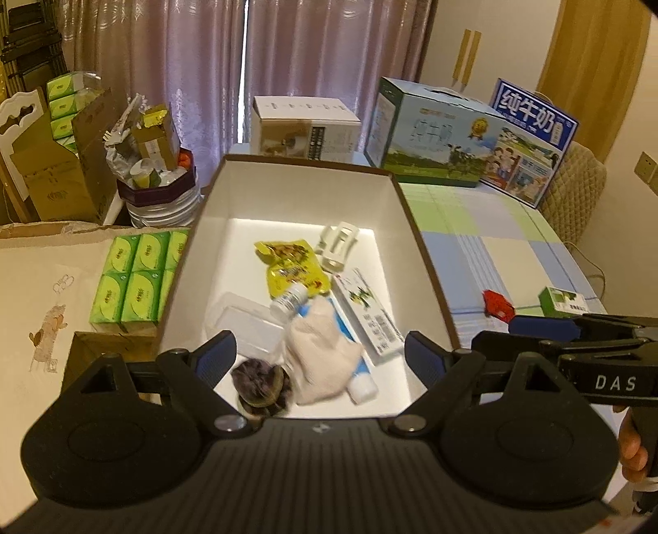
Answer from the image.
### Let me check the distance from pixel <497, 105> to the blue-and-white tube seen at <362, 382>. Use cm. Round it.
About 67cm.

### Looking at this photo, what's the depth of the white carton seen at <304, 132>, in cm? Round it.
49cm or so.

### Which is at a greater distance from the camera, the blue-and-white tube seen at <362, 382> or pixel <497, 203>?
Farther: pixel <497, 203>

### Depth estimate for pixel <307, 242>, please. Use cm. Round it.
Approximately 44cm.

